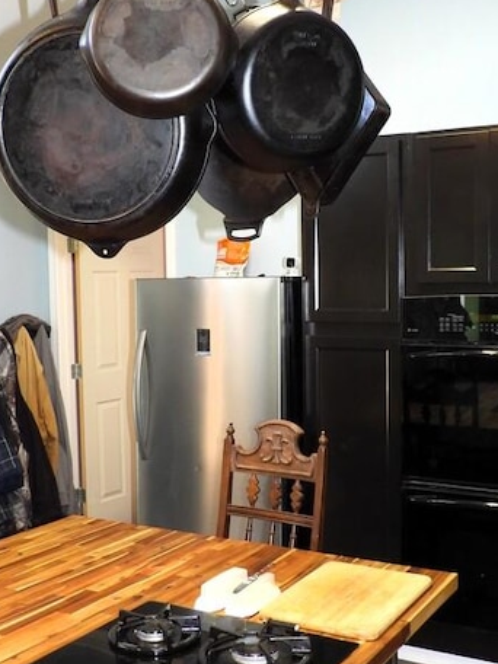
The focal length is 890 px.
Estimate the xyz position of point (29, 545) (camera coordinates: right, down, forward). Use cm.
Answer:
(-59, 57, 239)

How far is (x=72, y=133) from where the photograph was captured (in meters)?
1.47

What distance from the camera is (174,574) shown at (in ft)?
7.04

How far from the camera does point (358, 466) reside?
361 centimetres

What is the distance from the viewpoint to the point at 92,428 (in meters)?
5.03

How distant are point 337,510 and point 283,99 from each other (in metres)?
2.51

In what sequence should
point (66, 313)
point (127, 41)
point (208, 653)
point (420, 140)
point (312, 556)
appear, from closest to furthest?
point (127, 41) < point (208, 653) < point (312, 556) < point (420, 140) < point (66, 313)

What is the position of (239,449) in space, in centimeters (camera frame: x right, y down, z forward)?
(-3, 36, 274)

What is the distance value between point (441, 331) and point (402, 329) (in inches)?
6.3

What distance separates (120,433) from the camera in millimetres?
5250

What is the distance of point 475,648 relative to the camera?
135 inches

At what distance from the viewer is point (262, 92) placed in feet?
4.62

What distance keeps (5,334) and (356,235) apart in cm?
173

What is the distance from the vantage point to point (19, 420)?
4127 millimetres

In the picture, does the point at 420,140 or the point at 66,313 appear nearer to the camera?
the point at 420,140

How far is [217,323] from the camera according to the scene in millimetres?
3820

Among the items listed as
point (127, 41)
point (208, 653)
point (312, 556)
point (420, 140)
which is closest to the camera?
point (127, 41)

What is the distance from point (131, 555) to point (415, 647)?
1.78 meters

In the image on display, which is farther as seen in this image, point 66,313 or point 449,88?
point 66,313

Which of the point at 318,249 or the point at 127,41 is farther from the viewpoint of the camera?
the point at 318,249

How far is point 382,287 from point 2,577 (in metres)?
1.96

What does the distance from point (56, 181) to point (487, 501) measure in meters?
2.42

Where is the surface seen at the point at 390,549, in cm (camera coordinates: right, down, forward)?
(57, 87, 355)
